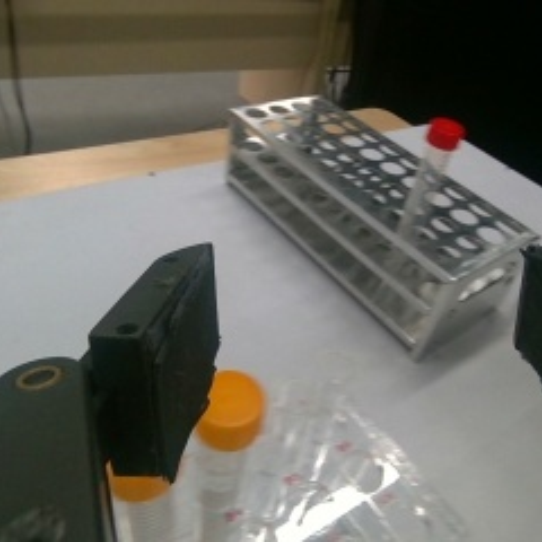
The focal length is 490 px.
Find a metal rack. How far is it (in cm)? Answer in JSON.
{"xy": [324, 175], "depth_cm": 34.9}
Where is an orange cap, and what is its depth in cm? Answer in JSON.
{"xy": [229, 423], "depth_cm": 13.3}
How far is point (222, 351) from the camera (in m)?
0.306
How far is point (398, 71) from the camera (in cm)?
152.4
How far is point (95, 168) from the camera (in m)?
0.474
